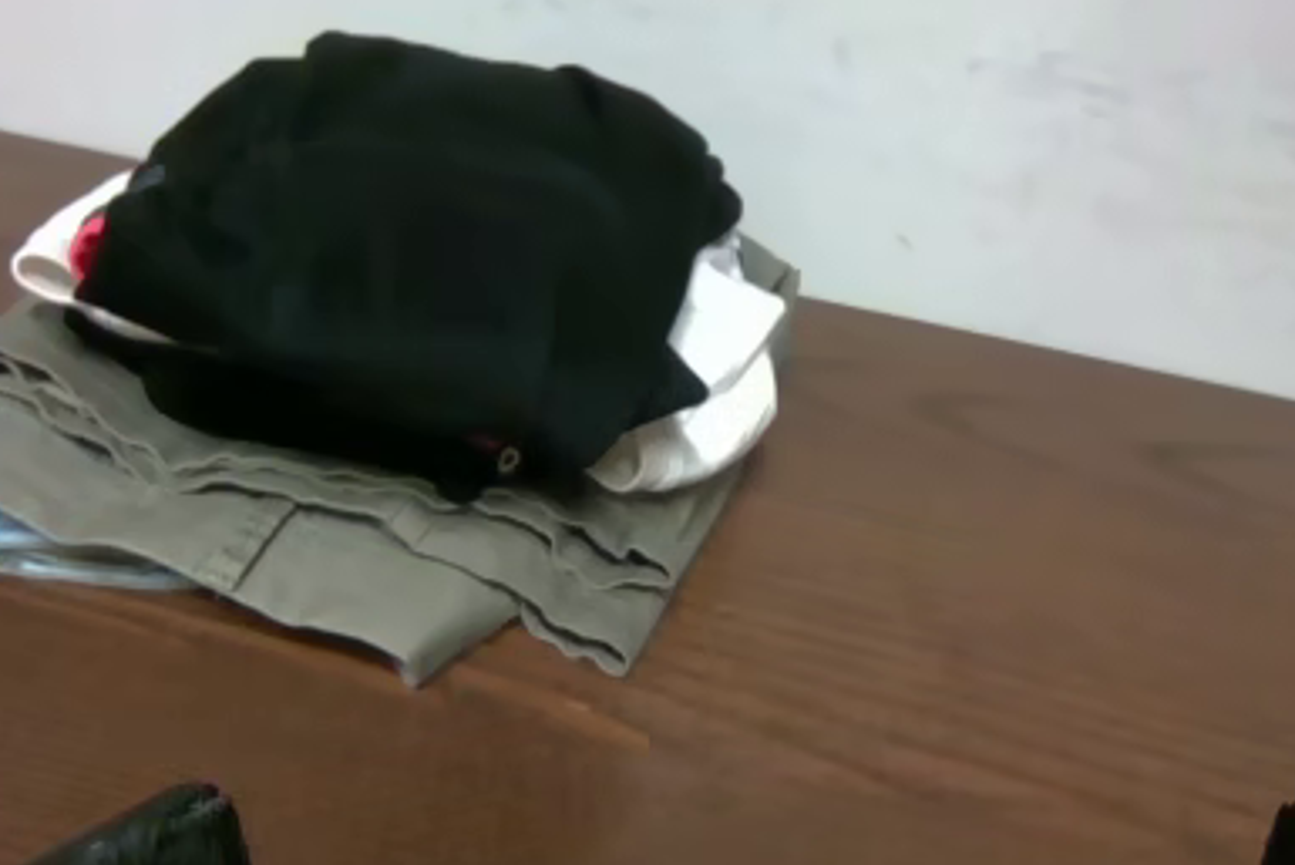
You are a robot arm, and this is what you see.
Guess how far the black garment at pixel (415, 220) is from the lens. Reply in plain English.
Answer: Approximately 34.9 cm.
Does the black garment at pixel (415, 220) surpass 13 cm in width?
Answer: yep
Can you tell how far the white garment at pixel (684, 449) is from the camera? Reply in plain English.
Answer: Depth: 37.6 cm.
